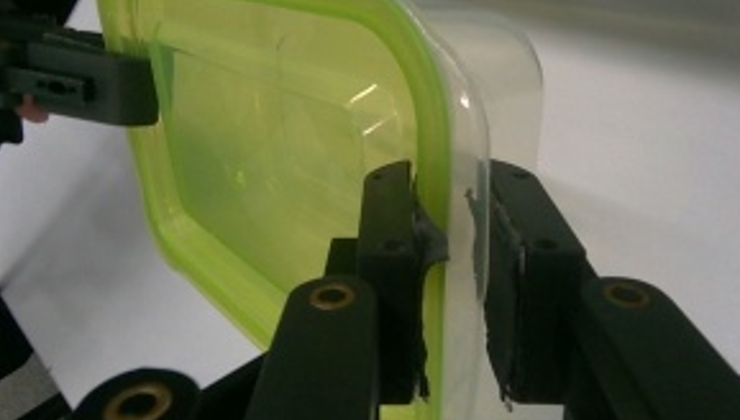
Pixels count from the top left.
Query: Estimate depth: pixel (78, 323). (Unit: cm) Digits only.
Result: 33.1
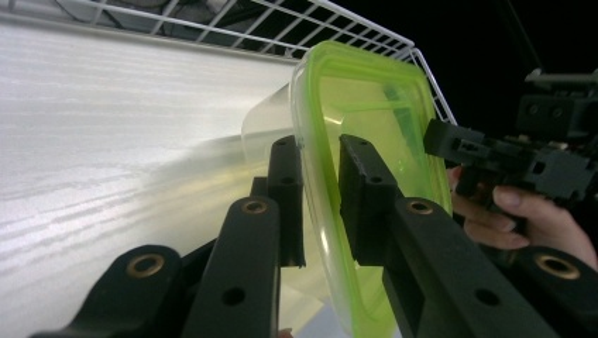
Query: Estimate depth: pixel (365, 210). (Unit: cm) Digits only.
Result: 8.4
